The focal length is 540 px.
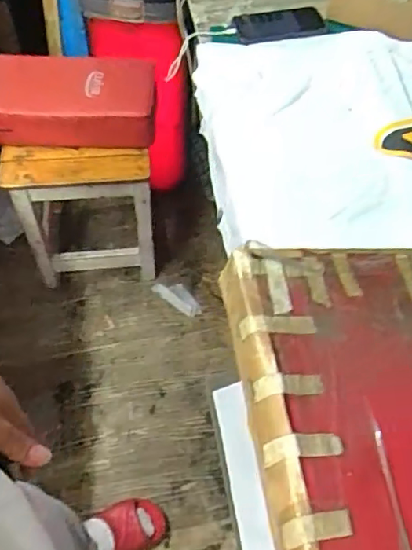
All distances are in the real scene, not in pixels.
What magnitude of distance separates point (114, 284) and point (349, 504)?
4.318 ft

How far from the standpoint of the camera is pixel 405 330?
0.36 m

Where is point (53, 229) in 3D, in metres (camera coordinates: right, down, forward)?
(-0.462, -0.141, 1.645)

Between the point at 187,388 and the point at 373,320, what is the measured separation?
3.617 ft

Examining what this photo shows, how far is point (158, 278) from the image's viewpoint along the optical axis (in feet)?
5.13

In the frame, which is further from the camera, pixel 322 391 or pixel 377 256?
pixel 377 256

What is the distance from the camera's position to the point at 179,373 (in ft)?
4.71

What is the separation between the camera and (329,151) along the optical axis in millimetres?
797

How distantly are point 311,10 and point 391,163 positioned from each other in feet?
1.29

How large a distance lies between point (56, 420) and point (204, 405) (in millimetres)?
365

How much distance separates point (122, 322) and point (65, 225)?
369 mm

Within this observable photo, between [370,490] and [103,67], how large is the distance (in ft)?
3.63

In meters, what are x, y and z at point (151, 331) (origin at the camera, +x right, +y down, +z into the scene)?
(-0.149, 0.149, 1.495)

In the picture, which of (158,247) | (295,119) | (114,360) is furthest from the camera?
(158,247)

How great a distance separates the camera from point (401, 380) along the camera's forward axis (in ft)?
1.11

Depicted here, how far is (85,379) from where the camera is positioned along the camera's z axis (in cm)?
143.3

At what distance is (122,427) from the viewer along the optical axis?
137.8 centimetres

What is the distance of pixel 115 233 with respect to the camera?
1643 millimetres

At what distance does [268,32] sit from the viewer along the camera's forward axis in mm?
950

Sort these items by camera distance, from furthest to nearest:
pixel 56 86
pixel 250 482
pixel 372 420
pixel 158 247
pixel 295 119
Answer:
1. pixel 158 247
2. pixel 56 86
3. pixel 295 119
4. pixel 250 482
5. pixel 372 420

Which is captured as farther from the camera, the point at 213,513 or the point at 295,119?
the point at 213,513

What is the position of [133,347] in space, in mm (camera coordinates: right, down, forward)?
(-194, 190, 1472)

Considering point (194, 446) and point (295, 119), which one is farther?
point (194, 446)
